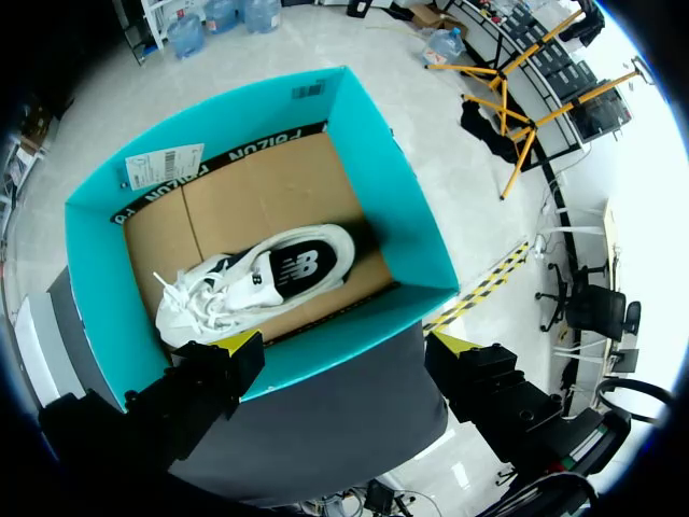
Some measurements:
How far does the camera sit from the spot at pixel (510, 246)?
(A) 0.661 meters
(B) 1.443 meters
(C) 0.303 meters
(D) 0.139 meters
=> (B) 1.443 meters
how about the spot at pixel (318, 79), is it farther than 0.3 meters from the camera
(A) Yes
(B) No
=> (B) No
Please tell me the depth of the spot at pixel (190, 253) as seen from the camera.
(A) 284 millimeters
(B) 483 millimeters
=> (A) 284 millimeters
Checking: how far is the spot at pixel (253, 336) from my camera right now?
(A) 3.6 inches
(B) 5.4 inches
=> (A) 3.6 inches
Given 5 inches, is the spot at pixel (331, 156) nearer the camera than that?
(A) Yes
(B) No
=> (B) No
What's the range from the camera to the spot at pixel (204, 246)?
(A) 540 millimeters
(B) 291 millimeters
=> (B) 291 millimeters
